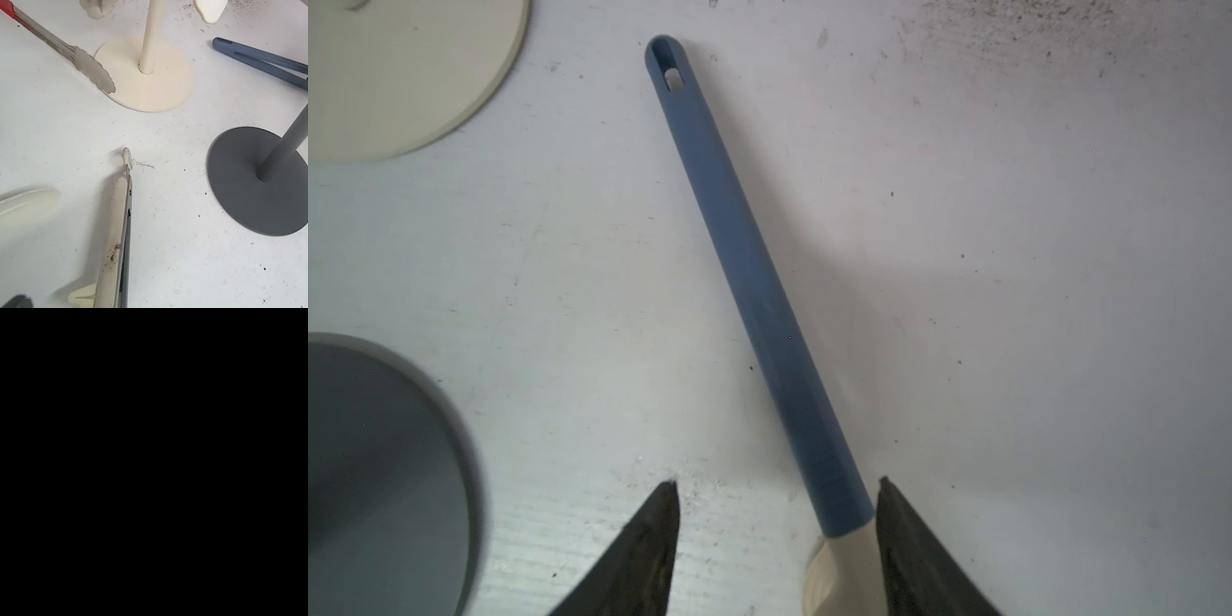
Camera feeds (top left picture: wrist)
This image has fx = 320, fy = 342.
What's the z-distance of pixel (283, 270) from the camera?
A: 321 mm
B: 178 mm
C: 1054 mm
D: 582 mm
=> A
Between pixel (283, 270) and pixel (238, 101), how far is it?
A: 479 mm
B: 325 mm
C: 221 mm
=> C
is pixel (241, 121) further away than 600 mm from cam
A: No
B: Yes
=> A
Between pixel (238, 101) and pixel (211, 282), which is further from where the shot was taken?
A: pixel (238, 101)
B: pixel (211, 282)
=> A
